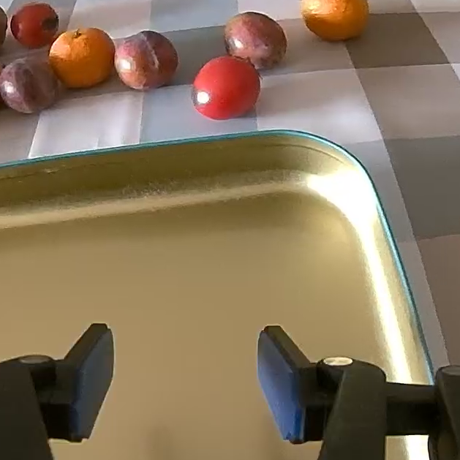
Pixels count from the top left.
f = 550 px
If the reddish fruit at (225, 81) stays put and the orange at (79, 55) is nudged so they separate, which way is the orange at (79, 55) nudged, left or right, as the camera sees it?
Answer:
Left.
If the orange at (79, 55) were moved to the other side of the reddish fruit at (225, 81), which way would it travel in the picture, right or left?
Answer:
Right.
